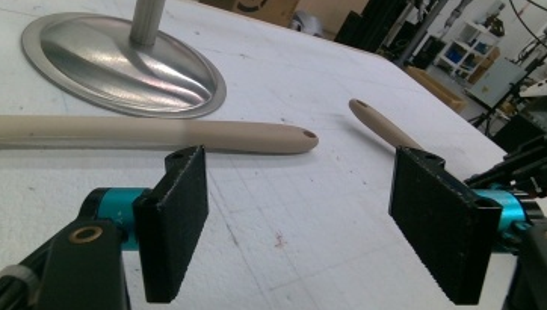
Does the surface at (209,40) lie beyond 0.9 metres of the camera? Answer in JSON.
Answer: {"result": false}
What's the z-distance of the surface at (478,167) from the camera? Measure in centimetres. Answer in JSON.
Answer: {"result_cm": 44.7}
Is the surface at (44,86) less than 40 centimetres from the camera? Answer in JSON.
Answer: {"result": true}
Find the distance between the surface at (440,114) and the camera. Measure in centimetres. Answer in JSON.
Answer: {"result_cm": 57.3}
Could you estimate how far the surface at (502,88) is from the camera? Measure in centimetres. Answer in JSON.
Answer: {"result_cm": 399.8}
